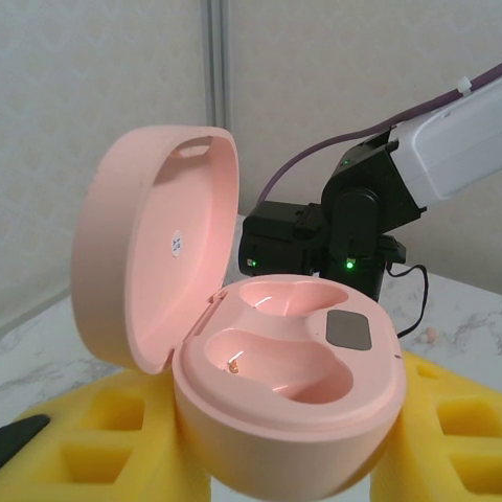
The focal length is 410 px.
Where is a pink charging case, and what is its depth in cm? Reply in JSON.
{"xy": [284, 363], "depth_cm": 7.2}
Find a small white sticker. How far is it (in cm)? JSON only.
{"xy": [178, 241], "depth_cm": 8.5}
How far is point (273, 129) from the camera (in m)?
0.785
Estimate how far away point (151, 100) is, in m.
0.665
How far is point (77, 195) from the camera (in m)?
0.593
